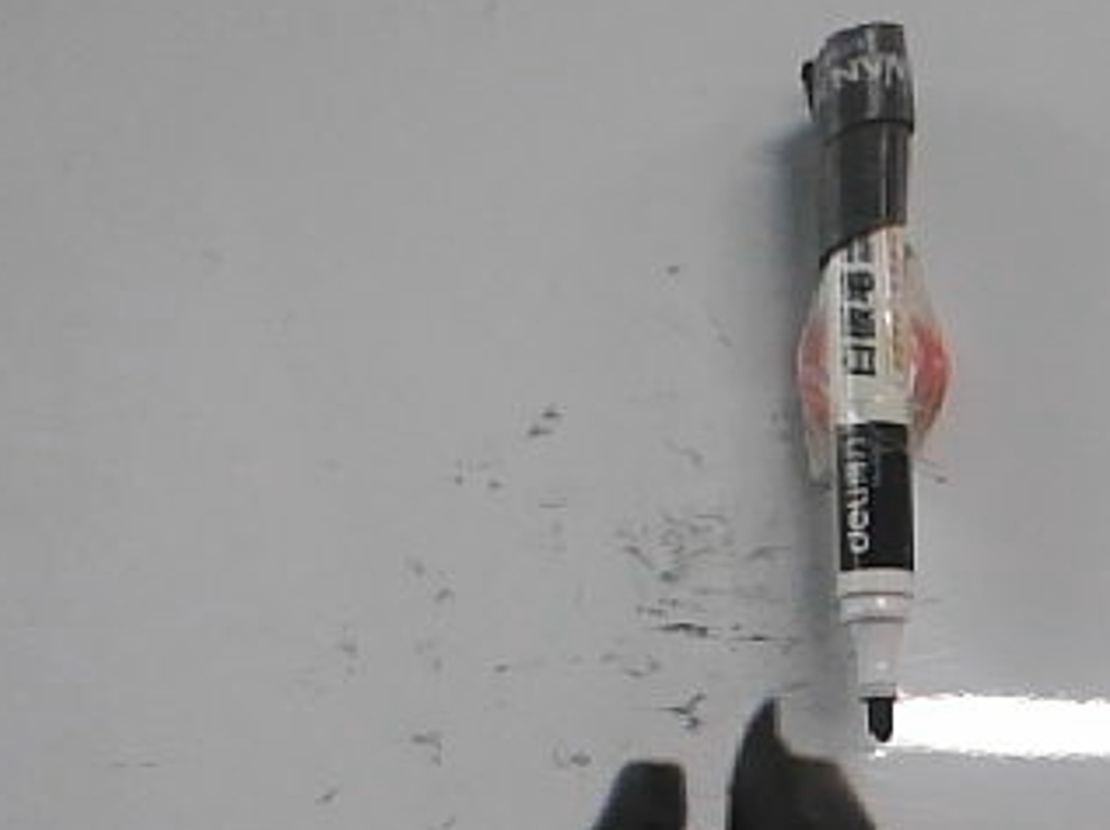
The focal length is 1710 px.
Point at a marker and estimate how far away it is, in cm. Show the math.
Location: (870, 351)
Edges: (873, 26), (873, 737)
Span in pixels = 737 − 26 = 711 px
Actual span ≈ 13.5 cm
Distance from the camera = focal length × actual span / span in pixels = 1710 × 13.5 / 711 = 32.5 cm
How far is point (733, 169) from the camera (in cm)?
35.5
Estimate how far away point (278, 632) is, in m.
0.338
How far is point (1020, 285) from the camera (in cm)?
34.9
